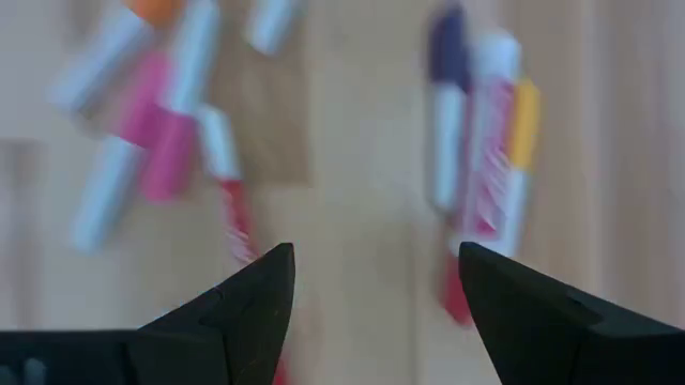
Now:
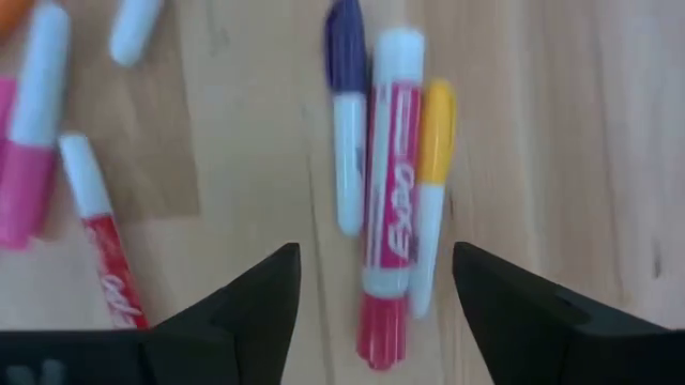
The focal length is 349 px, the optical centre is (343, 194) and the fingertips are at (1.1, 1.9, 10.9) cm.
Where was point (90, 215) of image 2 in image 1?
[225, 178]
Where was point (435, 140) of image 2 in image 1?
[523, 132]
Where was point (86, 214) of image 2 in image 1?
[222, 176]
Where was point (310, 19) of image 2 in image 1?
[412, 21]
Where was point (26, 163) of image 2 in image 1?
[178, 128]
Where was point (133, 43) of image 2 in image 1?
[272, 34]
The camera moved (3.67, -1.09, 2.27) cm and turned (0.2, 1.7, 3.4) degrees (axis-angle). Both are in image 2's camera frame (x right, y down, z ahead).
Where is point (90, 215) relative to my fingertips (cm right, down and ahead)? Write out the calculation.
Same point in image 1: (225, 178)
Lens distortion: small
Without the rotation = (225, 178) rotated by (-0.2, -1.7, -3.4) degrees = (213, 186)
Shift in x = 213 - 90 = 123 px
Pixels from centre = 213 - 343 = -130 px
Depth = (focal length * move right - pixels from centre * move ahead) / shift = (349 * 3.67 - (-130) * 2.27) / 123 = (1280.83 - (-295.1)) / 123 = 1575.93 / 123 = 12.8 cm
Right of the camera = (x - centre x) * depth / focal length = (90 - 343) * 12.8 / 349 = -9.3 cm
Down from the camera = (y - centre y) * depth / focal length = (215 - 194) * 12.8 / 349 = 0.8 cm
From the fingertips = (right, down, depth) - fingertips = (-9.3, 0.8, 12.8) - (1.1, 1.9, 10.9) = (-10.4, -1.1, 1.9) cm
If I closed now, would that point be between the fingertips? no
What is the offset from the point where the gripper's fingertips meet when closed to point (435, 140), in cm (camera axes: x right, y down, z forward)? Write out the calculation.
Same point in image 1: (523, 132)
Lens distortion: small
Without the rotation = (523, 132) rotated by (-0.2, -1.7, -3.4) degrees = (506, 124)
Shift in x = 506 - 435 = 71 px
Pixels from centre = 506 - 343 = 163 px
Depth = (focal length * move right - pixels from centre * move ahead) / shift = (349 * 3.67 - 163 * 2.27) / 71 = (1280.83 - 370.01) / 71 = 910.82 / 71 = 12.8 cm
Right of the camera = (x - centre x) * depth / focal length = (435 - 343) * 12.8 / 349 = 3.4 cm
Down from the camera = (y - centre y) * depth / focal length = (140 - 194) * 12.8 / 349 = -2.0 cm
From the fingertips = (right, down, depth) - fingertips = (3.4, -2.0, 12.8) - (1.1, 1.9, 10.9) = (2.3, -3.9, 1.9) cm
If I closed now, would that point be between the fingertips? no
